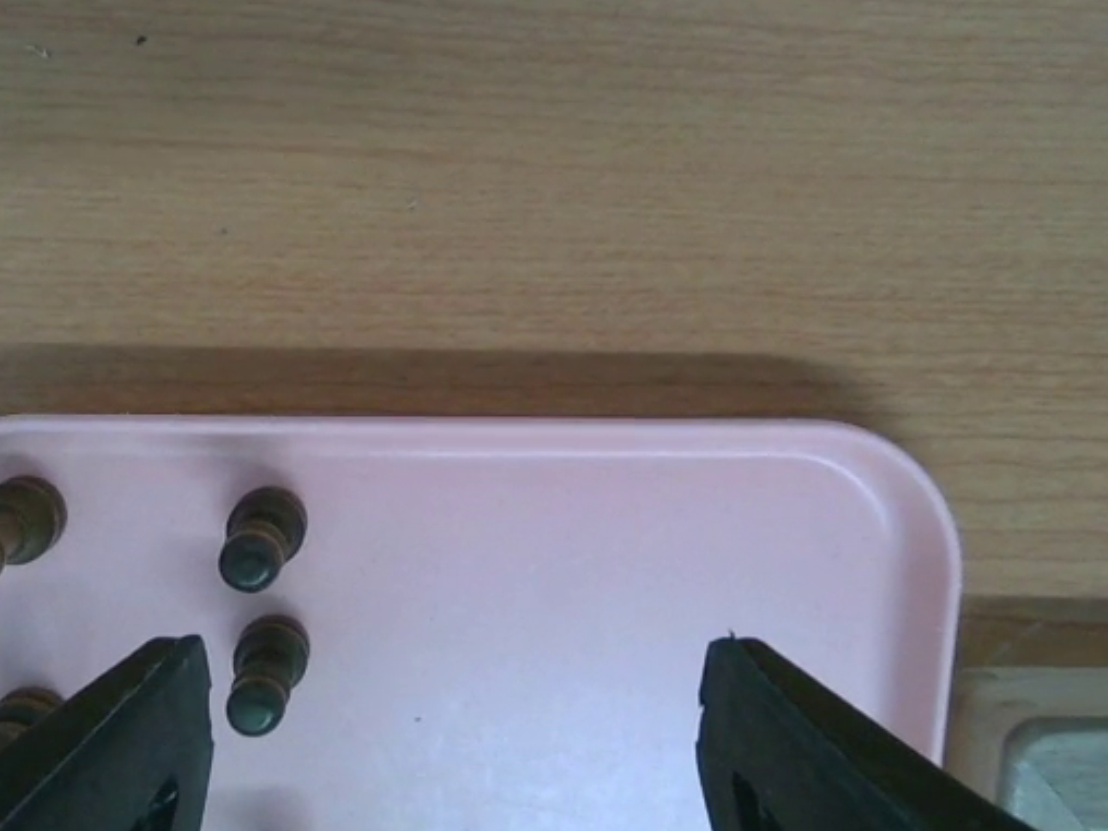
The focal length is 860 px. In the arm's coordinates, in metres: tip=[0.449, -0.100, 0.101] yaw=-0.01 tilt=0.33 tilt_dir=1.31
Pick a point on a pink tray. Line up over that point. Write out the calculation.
Pink tray: at (511, 587)
Going straight down, the gripper lands at: (425, 503)
Gap right in the image ≈ 0.018 m
Gap up in the image ≈ -0.019 m
Image right, in the arm's axes = (cos(yaw), sin(yaw)) = (cos(-0.01), sin(-0.01)) = (1.000, -0.010)
Image up, in the arm's axes = (-sin(yaw), cos(yaw)) = (0.010, 1.000)
Move = gap right × image right + gap up × image up = 0.018 × (1.000, -0.010) + (-0.019) × (0.010, 1.000) = (0.018, -0.019) m
New position = tip + move = (0.449, -0.100) + (0.018, -0.019) = (0.467, -0.119) m
Distance to move = √(0.018² + (-0.019)²) = 0.026 m
Lined up before the move (within 0.02 m)? 0.026 ≥ 0.02, so no
